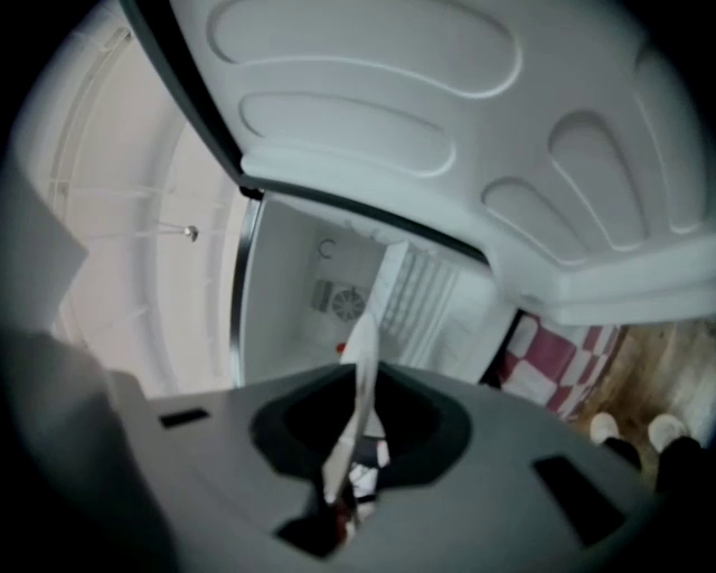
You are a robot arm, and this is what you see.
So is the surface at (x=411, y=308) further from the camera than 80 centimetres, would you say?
No.
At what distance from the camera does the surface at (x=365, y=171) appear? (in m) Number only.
0.109
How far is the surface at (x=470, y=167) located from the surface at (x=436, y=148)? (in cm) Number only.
2.4
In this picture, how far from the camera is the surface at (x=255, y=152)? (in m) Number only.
0.105
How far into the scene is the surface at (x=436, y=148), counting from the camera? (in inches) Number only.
3.1
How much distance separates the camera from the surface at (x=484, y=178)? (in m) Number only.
0.083
